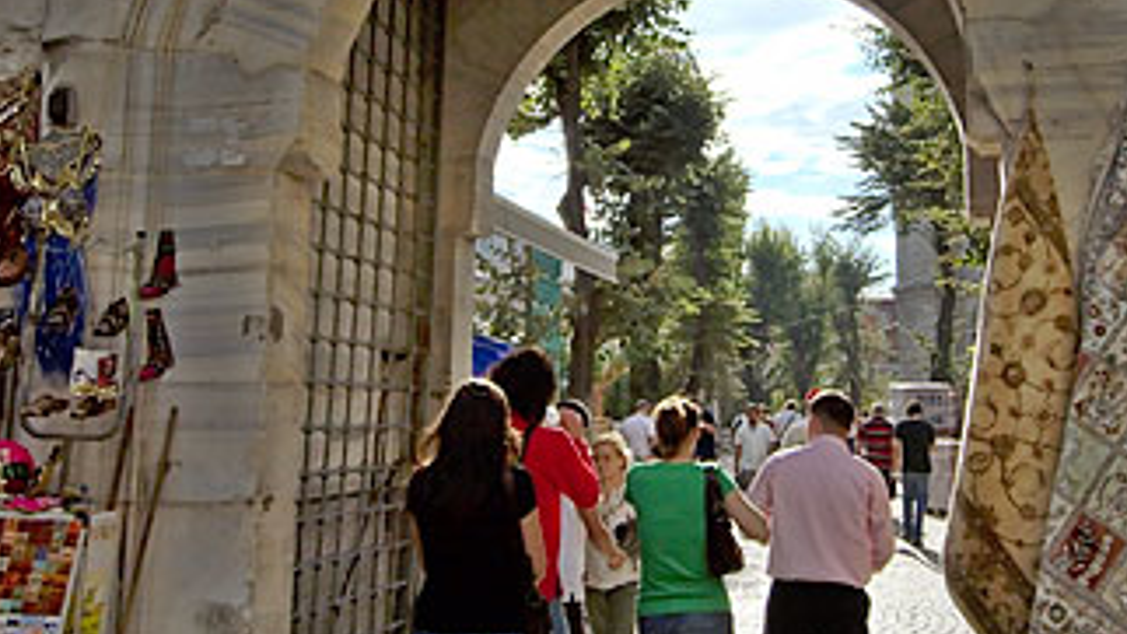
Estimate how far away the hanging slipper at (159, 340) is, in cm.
500.8
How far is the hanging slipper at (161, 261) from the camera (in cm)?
503.9
